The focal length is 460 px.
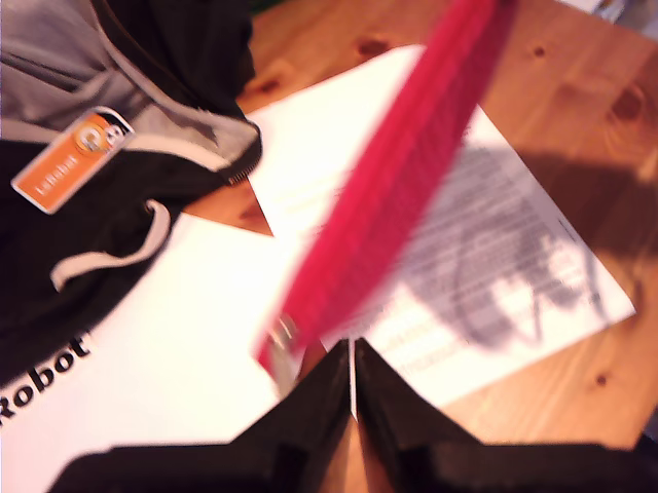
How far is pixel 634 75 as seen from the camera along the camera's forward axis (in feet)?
1.354

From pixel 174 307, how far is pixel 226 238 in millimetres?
67

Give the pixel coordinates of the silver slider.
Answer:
[281, 335]

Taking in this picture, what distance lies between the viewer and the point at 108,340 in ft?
1.148

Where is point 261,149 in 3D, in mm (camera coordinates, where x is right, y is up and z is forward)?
(-65, 90, 406)

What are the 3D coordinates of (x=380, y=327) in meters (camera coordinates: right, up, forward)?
(0.032, -0.054, 0.336)

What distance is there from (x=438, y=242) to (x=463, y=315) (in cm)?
6.0

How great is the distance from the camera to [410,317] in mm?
337

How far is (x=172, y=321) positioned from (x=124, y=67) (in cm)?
21.6

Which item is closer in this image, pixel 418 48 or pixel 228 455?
pixel 228 455

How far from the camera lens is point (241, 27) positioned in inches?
15.36

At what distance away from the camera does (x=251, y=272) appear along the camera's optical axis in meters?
0.363

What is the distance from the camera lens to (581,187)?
14.57 inches

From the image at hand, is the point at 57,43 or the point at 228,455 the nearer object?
the point at 228,455

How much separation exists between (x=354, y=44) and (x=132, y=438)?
392 mm

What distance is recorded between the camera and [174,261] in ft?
1.226

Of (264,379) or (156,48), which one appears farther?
(156,48)

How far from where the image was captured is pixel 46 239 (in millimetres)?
380
